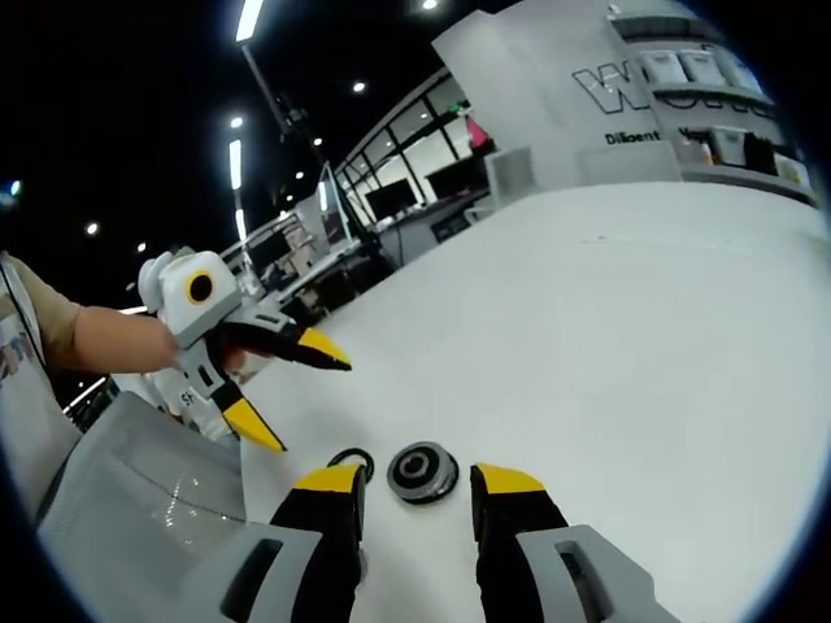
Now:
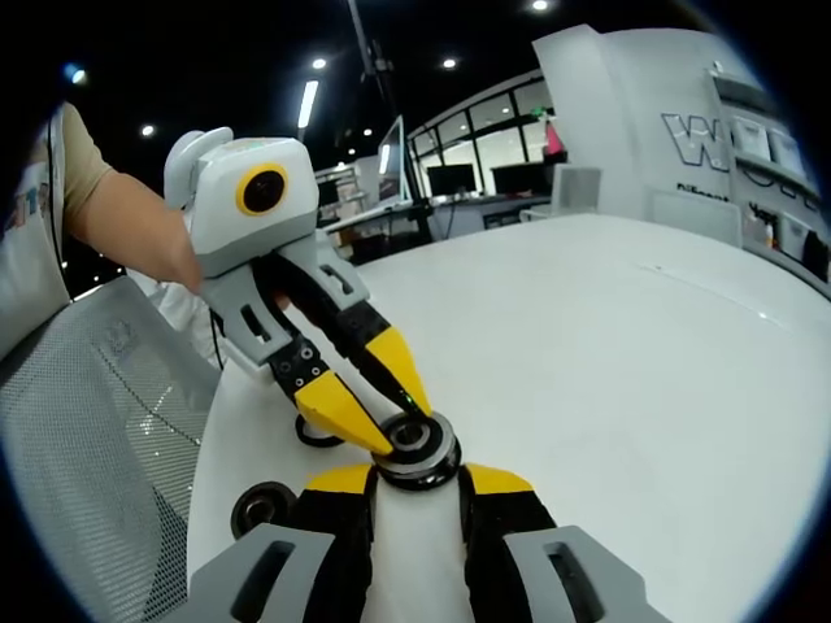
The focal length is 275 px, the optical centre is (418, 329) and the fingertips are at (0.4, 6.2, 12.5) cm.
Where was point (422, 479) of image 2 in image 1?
[429, 496]
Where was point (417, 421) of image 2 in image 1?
[415, 450]
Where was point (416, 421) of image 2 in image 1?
[414, 451]
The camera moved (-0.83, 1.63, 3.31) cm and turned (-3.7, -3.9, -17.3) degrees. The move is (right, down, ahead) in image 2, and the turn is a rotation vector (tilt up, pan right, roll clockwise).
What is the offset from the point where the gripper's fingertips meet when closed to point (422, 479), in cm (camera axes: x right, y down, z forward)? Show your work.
Match in image 1: (429, 496)
Lens distortion: too large to triangulate
Depth by eye ≈ 11.3 cm
Right of the camera ≈ 0.2 cm
Down from the camera ≈ 6.9 cm
From the fingertips = (right, down, depth) - fingertips = (0.2, 6.9, 11.3) - (0.4, 6.2, 12.5) = (-0.2, 0.7, -1.2) cm
Between the fingers? yes
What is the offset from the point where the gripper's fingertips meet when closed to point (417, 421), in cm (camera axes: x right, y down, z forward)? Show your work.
Match in image 1: (415, 450)
Lens distortion: too large to triangulate
Depth by eye ≈ 13.2 cm
Right of the camera ≈ -0.1 cm
Down from the camera ≈ 4.6 cm
From the fingertips = (right, down, depth) - fingertips = (-0.1, 4.6, 13.2) - (0.4, 6.2, 12.5) = (-0.5, -1.6, 0.7) cm
Between the fingers? maybe
